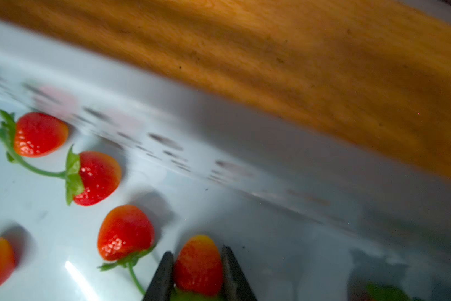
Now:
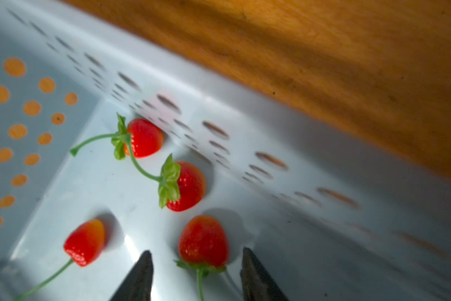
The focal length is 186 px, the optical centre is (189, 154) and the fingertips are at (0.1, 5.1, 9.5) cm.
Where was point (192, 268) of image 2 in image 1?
[120, 264]
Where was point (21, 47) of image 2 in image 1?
out of view
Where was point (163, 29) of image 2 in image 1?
[54, 8]
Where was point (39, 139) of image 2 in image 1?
out of view
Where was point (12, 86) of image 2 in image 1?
out of view
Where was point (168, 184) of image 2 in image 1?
[71, 179]
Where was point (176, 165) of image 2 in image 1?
[76, 157]
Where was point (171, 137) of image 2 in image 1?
[77, 127]
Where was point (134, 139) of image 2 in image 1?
[26, 136]
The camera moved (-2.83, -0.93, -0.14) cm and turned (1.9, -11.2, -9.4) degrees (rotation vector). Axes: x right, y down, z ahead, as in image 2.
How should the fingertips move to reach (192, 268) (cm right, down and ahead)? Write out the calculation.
In image 1: (120, 264)
Lens distortion: small
Without the rotation = (120, 264) rotated by (-1.9, 11.2, 9.4) degrees = (142, 256)
Disparity in x = 142 - 192 = -50 px
Pixels from centre = 142 - 189 = -47 px
Depth = (focal length × move right - pixels from centre × move ahead) / disparity = (186 × (-2.83) - (-47) × (-0.14)) / (-50) = (-526.38 - 6.58) / (-50) = -532.96 / (-50) = 10.7 cm
Right of the camera ≈ 0.1 cm
Down from the camera ≈ 6.1 cm
Offset = (right, down, depth) - fingertips = (0.1, 6.1, 10.7) - (0.1, 5.1, 9.5) = (0.0, 1.0, 1.2) cm
Between the fingers? maybe
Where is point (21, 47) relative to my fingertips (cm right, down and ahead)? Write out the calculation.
In image 1: out of view, so can't triangulate
Depth ≈ 8.9 cm
Right of the camera ≈ -8.1 cm
Down from the camera ≈ -4.8 cm
Offset = (right, down, depth) - fingertips = (-8.1, -4.8, 8.9) - (0.1, 5.1, 9.5) = (-8.2, -9.9, -0.6) cm
Between the fingers? no
